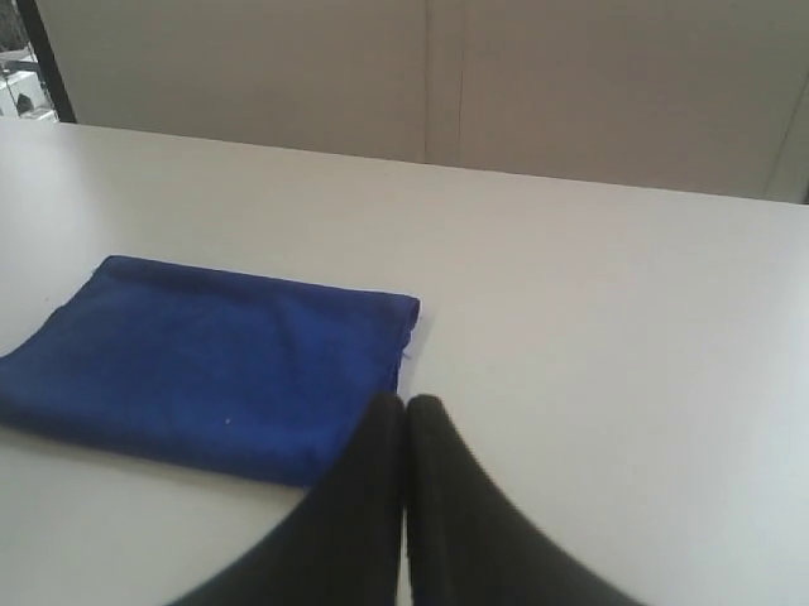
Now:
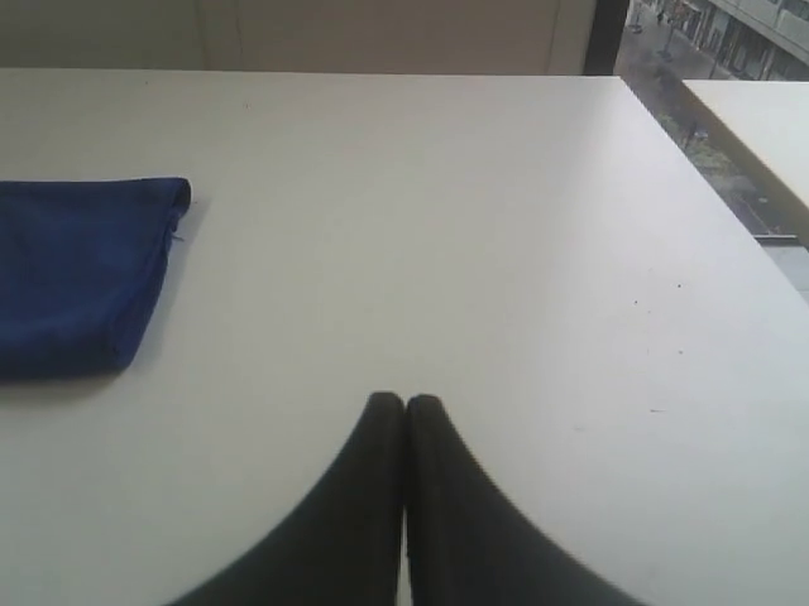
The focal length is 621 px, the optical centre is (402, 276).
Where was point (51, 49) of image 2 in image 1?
[303, 128]
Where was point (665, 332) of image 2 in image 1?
out of view
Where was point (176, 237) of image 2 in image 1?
[405, 356]
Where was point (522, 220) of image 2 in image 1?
[738, 386]
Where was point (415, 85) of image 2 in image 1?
[630, 200]
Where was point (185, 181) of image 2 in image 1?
[417, 301]
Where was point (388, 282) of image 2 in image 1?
[594, 438]
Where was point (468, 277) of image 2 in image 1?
[676, 448]
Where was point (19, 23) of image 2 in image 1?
[282, 105]
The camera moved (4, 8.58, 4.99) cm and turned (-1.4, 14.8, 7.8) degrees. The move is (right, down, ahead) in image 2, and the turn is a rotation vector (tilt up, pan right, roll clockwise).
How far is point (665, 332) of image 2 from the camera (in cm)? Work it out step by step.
In image 1: out of view, so can't triangulate
Depth ≈ 37.3 cm
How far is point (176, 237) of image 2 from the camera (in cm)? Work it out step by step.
In image 1: (405, 356)
Lens distortion: small
Without the rotation = (405, 356) rotated by (1.4, -14.8, -7.8) degrees = (252, 353)
Parallax in y = 353 − 237 = 116 px
Pixels from centre = 353 − 276 = 77 px
Depth = (focal length × move down − pixels from centre × move ahead) / parallax = (621 × 8.58 − 77 × 4.99) / 116 = (5328.18 − 384.23) / 116 = 4943.95 / 116 = 42.6 cm
